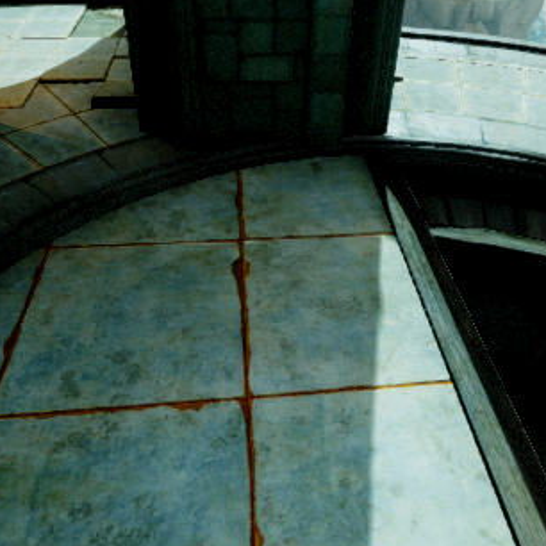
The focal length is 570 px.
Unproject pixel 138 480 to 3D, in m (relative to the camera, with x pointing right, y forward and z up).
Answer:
(-0.74, 3.49, -1.14)

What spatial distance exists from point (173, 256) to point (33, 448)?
71.5 inches

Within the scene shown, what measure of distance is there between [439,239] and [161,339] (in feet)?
9.87

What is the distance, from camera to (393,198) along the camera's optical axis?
5.84 metres

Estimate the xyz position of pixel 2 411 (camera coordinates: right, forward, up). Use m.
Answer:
(-1.66, 3.83, -0.82)

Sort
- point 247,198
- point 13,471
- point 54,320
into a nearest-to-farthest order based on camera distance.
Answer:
point 13,471
point 54,320
point 247,198

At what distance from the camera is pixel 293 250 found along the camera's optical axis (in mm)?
4959

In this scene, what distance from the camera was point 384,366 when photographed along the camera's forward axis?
405 cm

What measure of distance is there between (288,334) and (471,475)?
151 centimetres

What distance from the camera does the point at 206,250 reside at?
4955 mm

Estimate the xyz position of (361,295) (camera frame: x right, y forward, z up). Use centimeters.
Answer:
(72, 456, -15)

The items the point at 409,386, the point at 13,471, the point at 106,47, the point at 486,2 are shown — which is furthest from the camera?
the point at 486,2

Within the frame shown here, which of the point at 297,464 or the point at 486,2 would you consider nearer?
the point at 297,464

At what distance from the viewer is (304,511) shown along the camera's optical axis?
11.0 ft

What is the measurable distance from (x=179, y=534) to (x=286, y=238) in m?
2.54

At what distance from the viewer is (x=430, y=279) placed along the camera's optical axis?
4.95 metres

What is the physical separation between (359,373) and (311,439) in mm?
601

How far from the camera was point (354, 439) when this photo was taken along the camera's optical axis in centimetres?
365

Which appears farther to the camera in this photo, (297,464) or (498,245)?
(498,245)

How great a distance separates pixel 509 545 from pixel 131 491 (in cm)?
208

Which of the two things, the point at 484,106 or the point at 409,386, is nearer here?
the point at 409,386

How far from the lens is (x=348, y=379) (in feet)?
13.1

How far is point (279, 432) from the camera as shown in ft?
12.1
